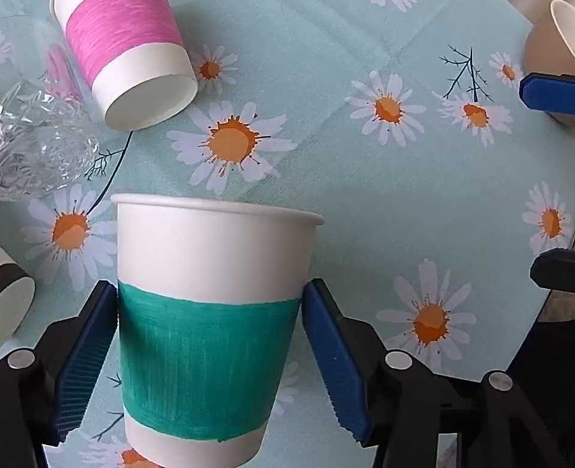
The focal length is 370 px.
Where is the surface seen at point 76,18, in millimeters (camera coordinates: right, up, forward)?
(-107, 114, 149)

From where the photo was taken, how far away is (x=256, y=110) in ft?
0.702

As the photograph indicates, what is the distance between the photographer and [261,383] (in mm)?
113

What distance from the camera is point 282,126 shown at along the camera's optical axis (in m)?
0.214

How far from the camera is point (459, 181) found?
22.5 cm

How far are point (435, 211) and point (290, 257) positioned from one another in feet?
0.467

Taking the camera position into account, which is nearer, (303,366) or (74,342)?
(74,342)

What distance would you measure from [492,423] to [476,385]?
0.019 meters

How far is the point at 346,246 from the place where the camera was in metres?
0.204

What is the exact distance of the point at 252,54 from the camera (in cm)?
22.2

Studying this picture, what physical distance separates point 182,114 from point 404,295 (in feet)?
0.547

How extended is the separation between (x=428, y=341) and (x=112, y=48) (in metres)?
0.231

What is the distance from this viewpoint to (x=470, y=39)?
10.24 inches

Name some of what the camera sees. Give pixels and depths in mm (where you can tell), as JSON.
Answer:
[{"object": "green-banded cup", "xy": [211, 327], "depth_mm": 99}, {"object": "glass tumbler", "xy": [24, 116]}, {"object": "pink-banded cup", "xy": [126, 38], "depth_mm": 149}]

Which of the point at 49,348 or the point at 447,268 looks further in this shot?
the point at 447,268

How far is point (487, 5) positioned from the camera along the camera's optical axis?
27.9cm

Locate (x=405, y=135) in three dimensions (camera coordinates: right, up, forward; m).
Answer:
(0.078, 0.061, 0.226)

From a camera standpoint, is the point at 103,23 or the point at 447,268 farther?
the point at 447,268
